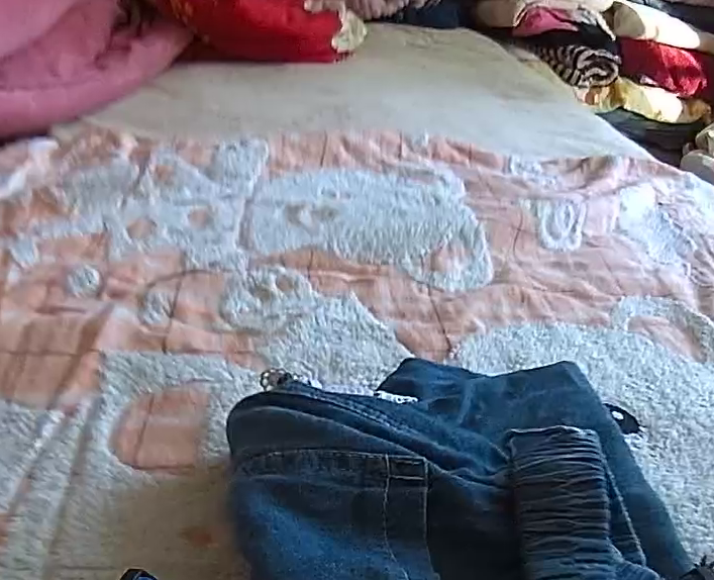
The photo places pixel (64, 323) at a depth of 0.32 m.
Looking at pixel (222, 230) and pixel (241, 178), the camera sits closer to pixel (222, 230).
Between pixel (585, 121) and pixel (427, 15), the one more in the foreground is pixel (585, 121).
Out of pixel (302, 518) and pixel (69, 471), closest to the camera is pixel (302, 518).
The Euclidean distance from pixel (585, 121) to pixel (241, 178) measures 0.65 m.
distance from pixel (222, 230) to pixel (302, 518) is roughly 0.29 m
